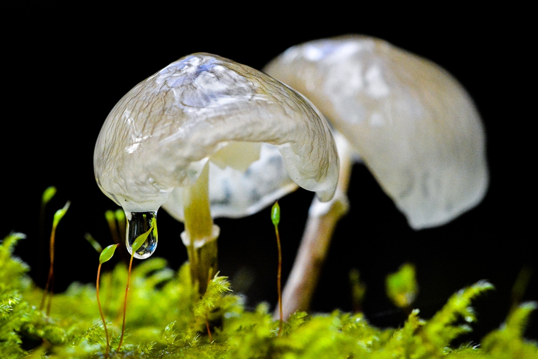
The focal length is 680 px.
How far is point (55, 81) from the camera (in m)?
0.12
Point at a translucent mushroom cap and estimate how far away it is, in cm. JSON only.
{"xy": [214, 135], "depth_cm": 5.6}
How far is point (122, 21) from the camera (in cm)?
11.9
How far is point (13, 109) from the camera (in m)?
0.12
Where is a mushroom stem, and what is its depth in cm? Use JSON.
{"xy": [317, 238], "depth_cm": 9.3}
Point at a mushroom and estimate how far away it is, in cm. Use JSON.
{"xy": [384, 136], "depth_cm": 8.1}
